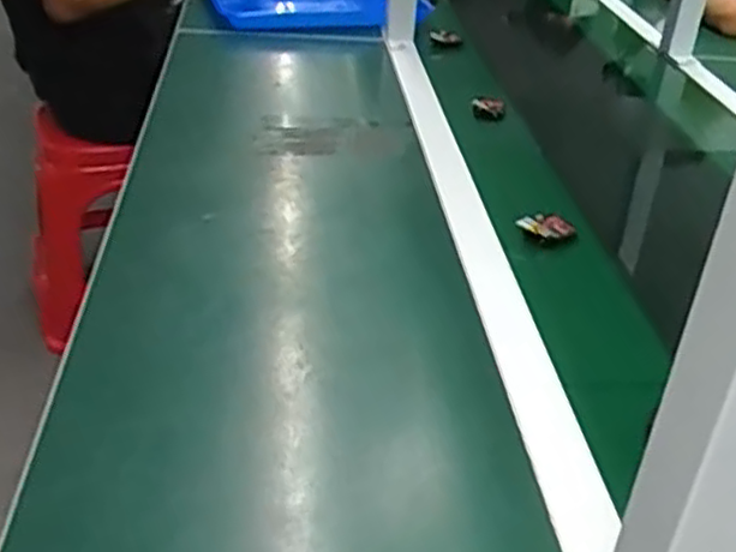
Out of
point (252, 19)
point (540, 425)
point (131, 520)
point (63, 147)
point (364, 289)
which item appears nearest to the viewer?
point (131, 520)

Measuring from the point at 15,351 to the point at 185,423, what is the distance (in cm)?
131.9

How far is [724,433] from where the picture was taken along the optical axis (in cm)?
30.1

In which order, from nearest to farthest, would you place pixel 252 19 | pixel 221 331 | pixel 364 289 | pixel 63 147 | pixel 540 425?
pixel 221 331 < pixel 364 289 < pixel 540 425 < pixel 252 19 < pixel 63 147

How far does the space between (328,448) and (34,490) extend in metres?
0.167

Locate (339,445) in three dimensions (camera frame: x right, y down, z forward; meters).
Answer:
(-0.018, 0.107, 0.527)

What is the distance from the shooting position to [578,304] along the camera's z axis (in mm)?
685

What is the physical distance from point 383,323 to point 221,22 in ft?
2.267

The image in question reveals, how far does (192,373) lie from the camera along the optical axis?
0.557 m

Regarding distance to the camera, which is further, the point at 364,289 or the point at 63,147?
the point at 63,147

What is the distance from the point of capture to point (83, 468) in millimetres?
491

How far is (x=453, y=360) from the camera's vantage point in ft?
1.901

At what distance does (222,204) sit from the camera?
2.506ft

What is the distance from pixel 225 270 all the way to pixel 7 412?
125.0 cm

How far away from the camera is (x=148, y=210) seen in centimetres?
73.9

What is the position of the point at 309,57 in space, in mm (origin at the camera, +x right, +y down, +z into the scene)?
(-84, -314, 1192)

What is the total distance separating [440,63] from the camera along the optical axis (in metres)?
1.193

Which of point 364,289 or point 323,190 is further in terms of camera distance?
point 323,190

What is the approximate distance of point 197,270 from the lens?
26.87 inches

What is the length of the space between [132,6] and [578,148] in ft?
2.632

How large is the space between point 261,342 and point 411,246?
18.2cm

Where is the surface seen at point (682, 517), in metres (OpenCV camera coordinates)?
(0.126, 0.097, 0.326)

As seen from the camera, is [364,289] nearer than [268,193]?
Yes
